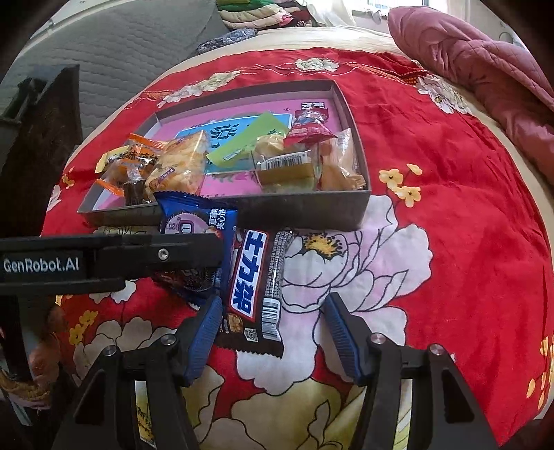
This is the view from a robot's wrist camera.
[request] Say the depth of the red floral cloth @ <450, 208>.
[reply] It's about 13.2 centimeters away.
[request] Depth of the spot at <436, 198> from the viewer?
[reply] Estimated at 14.2 centimeters.
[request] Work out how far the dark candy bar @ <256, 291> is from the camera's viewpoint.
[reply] Around 11.8 centimeters.
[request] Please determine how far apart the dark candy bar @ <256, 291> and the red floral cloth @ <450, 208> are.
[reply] Somewhere around 16.8 centimeters.
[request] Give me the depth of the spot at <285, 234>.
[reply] 13.8 centimeters.
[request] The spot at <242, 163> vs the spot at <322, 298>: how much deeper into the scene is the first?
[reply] I'd say 5.7 centimeters.
